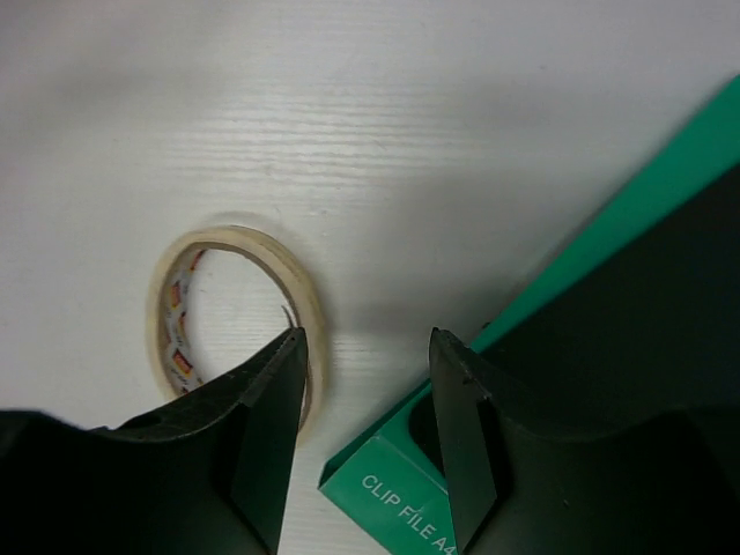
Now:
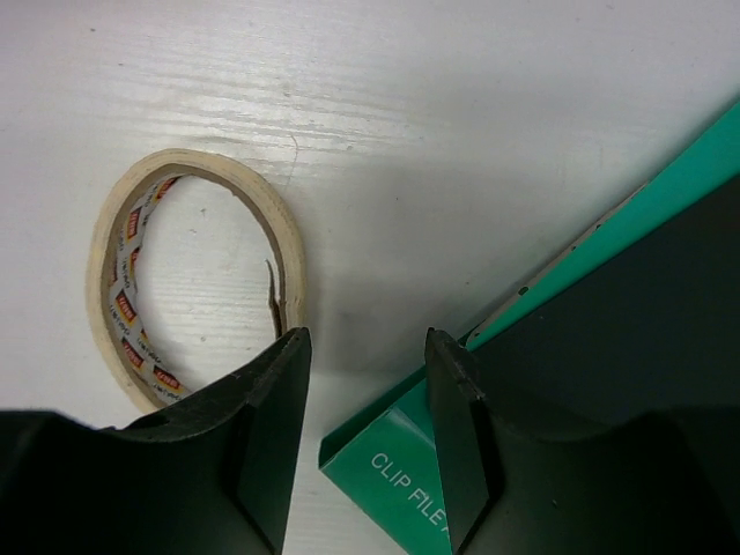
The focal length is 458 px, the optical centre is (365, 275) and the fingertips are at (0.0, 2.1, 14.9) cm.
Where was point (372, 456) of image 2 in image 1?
[363, 477]
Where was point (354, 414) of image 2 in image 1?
[353, 439]
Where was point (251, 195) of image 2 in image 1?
[259, 256]
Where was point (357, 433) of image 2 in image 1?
[350, 456]
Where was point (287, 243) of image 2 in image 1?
[296, 289]
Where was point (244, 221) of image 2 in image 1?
[260, 279]
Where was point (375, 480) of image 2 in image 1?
[367, 499]
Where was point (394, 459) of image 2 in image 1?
[383, 480]
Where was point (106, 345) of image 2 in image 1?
[171, 395]
